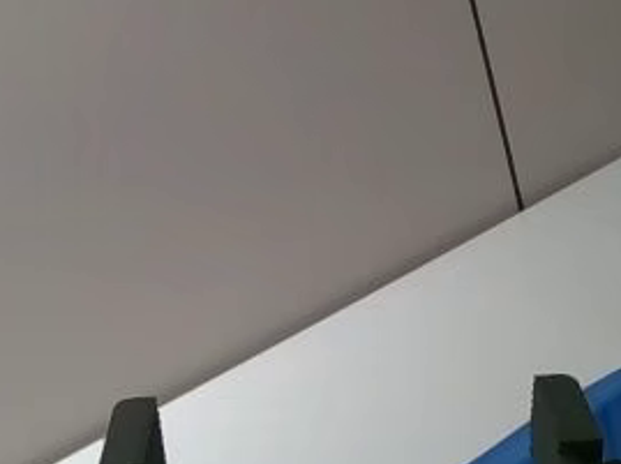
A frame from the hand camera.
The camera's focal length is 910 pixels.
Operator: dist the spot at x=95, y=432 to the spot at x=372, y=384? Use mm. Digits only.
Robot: 169
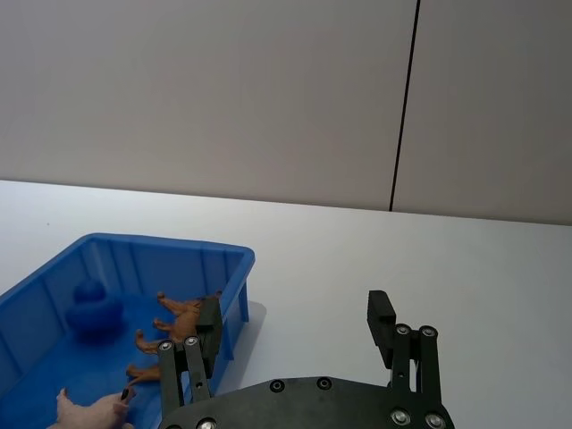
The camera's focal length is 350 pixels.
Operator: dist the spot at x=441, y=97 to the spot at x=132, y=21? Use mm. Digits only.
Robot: 450
